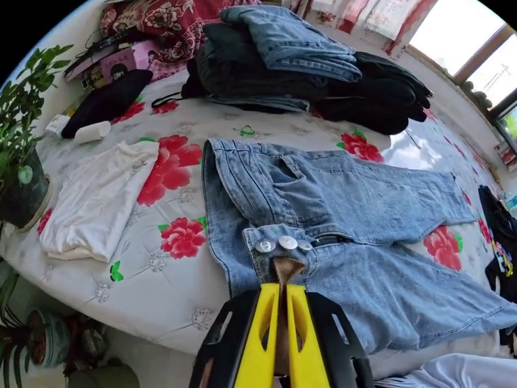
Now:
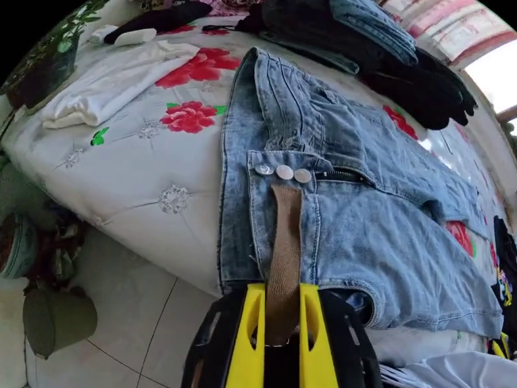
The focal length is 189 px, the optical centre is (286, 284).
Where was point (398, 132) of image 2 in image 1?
[360, 167]
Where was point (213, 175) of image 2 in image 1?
[222, 293]
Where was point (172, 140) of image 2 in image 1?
[180, 268]
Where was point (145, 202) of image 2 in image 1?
[182, 325]
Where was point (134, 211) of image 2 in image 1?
[176, 332]
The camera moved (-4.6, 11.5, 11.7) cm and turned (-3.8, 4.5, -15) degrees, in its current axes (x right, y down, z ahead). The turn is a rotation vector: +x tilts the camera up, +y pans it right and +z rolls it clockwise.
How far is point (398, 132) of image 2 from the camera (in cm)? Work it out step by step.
In image 1: (360, 167)
Lens distortion: too large to triangulate
Depth by eye ≈ 42.1 cm
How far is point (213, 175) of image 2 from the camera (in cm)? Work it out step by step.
In image 1: (222, 293)
Lens distortion: too large to triangulate
Depth by eye ≈ 23.8 cm
